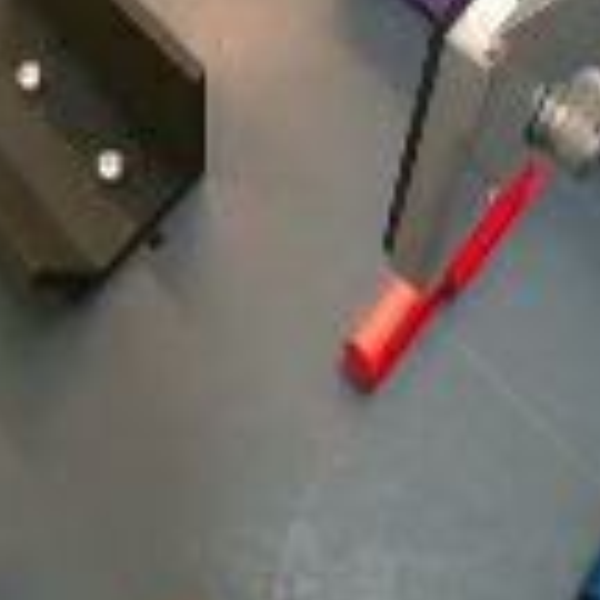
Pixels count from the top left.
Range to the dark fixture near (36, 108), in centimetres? 35.1
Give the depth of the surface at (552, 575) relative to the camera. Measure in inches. 12.2
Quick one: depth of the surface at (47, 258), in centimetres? 29.9
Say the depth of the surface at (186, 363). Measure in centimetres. 32.3
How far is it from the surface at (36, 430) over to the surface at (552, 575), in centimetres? 18.2
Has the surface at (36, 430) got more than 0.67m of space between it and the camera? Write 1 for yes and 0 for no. 0
